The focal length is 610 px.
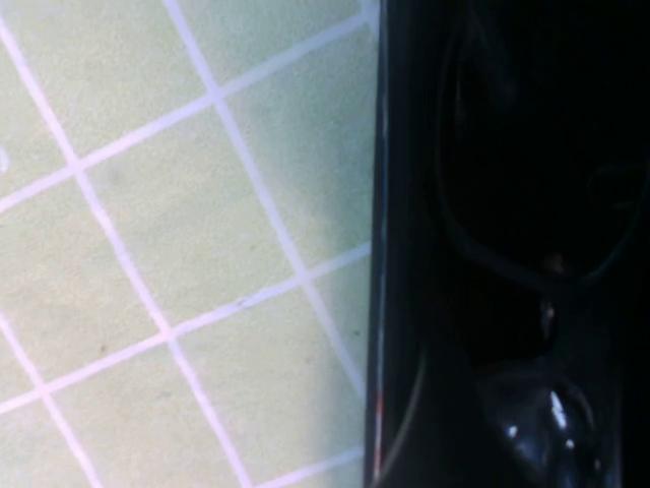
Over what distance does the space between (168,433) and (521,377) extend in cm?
9.2

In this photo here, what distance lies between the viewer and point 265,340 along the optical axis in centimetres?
15.5

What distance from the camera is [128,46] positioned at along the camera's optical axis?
0.469 ft

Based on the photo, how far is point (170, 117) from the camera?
5.73 inches

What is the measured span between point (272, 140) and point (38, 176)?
0.194 ft

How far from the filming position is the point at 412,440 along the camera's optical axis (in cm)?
7.5

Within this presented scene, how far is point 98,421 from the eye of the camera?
166 millimetres

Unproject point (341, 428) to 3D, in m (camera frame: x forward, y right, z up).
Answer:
(0.158, 0.005, -0.044)

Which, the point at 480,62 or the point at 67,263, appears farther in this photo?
the point at 67,263

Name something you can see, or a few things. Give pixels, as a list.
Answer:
- glasses [528, 255]

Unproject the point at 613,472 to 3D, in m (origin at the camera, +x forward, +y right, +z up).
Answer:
(0.141, 0.066, -0.049)

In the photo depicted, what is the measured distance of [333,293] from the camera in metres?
0.150

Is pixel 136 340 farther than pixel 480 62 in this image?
Yes

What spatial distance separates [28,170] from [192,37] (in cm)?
5.2

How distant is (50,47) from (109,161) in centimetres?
2.9

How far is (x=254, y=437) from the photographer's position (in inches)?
6.36

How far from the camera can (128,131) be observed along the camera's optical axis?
14.7 cm
